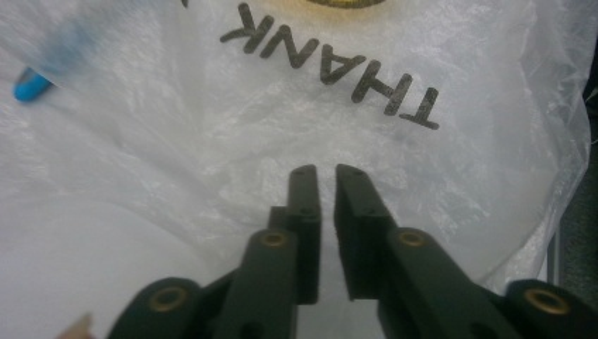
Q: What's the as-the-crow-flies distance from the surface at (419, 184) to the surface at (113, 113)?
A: 15.7 centimetres.
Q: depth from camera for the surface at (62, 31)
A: 16.7 centimetres.
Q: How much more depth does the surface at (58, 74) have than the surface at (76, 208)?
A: 2.2 centimetres.
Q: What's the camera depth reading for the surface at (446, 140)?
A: 16.3 centimetres.
